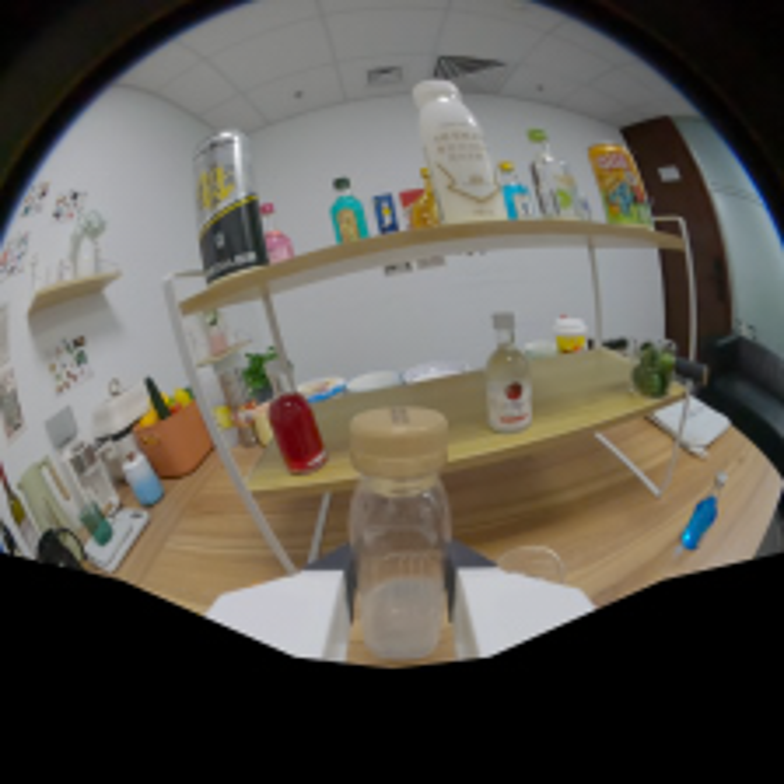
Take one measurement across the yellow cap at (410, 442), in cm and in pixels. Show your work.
Physical span ≈ 3.1 cm
Endpoints: (351, 442), (446, 442)
Span in the image = 446 − 351 = 95 px
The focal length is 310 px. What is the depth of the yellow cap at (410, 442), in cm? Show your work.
Distance = focal length × physical span / span in the image = 310 × 3.1 / 95 = 10.1 cm
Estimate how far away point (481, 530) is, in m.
0.343
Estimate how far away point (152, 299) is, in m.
0.914
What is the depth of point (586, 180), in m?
1.596
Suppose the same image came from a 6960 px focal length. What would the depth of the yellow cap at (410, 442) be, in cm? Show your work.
Distance = focal length × physical span / span in the image = 6960 × 3.1 / 95 = 227.1 cm
